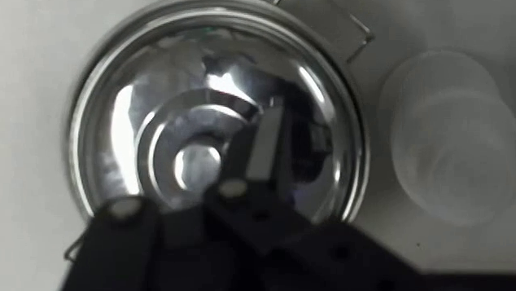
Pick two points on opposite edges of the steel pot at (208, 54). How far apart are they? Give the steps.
Physical size ≈ 9.2 cm
Opposite edges: (75, 91), (359, 98)
Size in the image = sqrt((359 - 75)^2 + (98 - 91)^2) = 284 px
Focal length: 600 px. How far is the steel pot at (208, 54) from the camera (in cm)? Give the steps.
Depth = focal length * physical size / size in the image = 600 * 9.2 / 284 = 19.4 cm
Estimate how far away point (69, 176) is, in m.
0.197
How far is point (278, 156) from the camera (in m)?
0.130
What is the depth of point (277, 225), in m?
0.105
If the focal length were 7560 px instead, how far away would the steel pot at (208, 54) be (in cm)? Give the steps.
Depth = focal length * physical size / size in the image = 7560 * 9.2 / 284 = 244.9 cm
